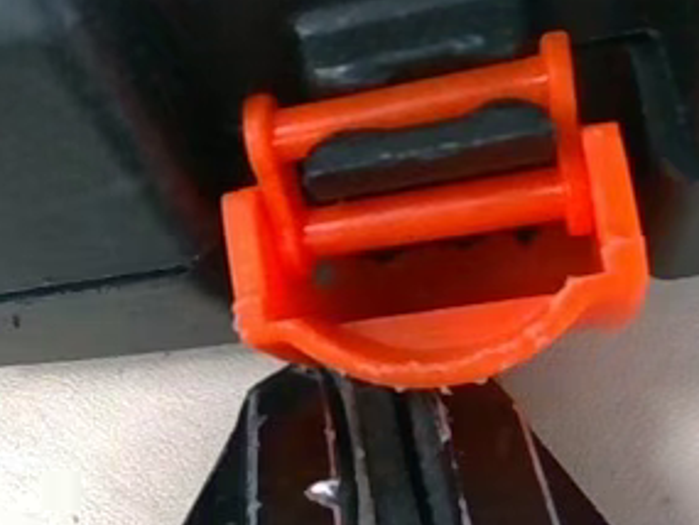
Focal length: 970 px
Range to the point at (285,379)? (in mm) About 80 millimetres.
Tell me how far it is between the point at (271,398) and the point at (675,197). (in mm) About 35 millimetres.
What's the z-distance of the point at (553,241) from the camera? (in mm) About 68 millimetres.
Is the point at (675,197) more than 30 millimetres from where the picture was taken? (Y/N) Y.
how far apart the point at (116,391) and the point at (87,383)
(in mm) About 4 millimetres.
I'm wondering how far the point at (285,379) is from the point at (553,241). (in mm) About 25 millimetres.
